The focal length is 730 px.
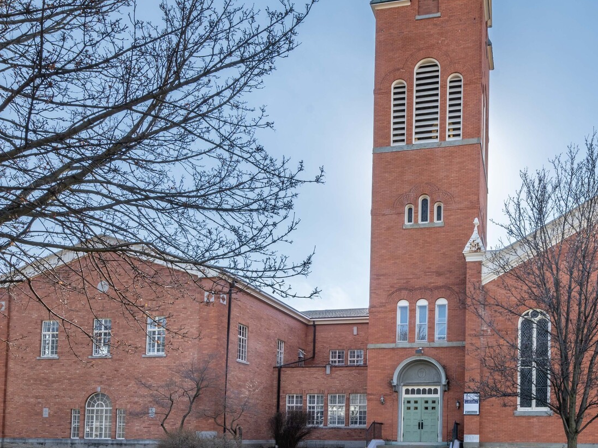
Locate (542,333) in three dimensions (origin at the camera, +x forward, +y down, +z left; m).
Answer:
(25.57, 3.97, -8.82)

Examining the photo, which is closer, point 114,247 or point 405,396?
point 114,247

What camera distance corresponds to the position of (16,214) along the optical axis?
8.33m

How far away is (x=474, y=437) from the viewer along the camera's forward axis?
2561cm

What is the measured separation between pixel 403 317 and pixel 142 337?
12.0 meters

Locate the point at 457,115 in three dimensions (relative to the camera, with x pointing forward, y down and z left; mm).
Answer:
(31969, -4786, -6971)

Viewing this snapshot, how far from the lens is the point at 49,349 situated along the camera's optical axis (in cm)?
3613

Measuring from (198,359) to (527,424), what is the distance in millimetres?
14414

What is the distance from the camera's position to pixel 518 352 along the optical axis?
2505cm

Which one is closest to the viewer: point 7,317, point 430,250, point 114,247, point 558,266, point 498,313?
point 114,247

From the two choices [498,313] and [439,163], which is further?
[439,163]

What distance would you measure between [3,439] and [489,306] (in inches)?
938

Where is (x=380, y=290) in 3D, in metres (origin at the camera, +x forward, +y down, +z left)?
(31.07, 2.85, -3.47)

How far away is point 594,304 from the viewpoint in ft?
62.5

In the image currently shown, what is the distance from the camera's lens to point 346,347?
147 feet

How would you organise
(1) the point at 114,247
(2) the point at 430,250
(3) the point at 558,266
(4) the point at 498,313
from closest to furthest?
(1) the point at 114,247 → (3) the point at 558,266 → (4) the point at 498,313 → (2) the point at 430,250

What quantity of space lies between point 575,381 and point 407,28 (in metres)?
19.7

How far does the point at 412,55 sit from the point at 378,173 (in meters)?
5.58

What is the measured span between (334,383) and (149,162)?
104 feet

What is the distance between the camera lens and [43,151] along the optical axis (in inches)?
324

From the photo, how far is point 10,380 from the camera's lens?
3621 cm

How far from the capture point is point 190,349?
32.5 meters

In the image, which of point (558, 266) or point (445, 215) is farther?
point (445, 215)
